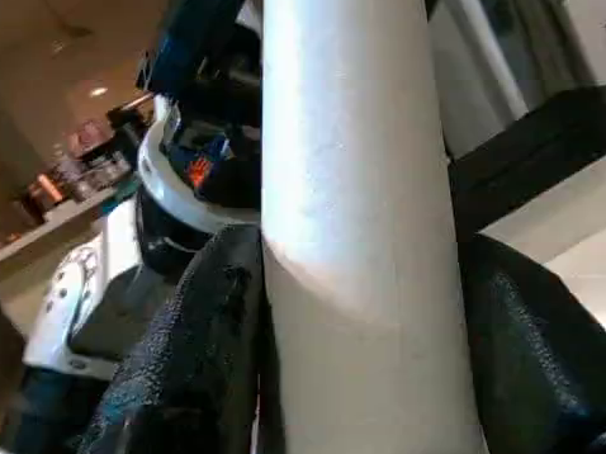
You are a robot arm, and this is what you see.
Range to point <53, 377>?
That's 28.7 centimeters.

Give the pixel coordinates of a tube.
<351, 188>

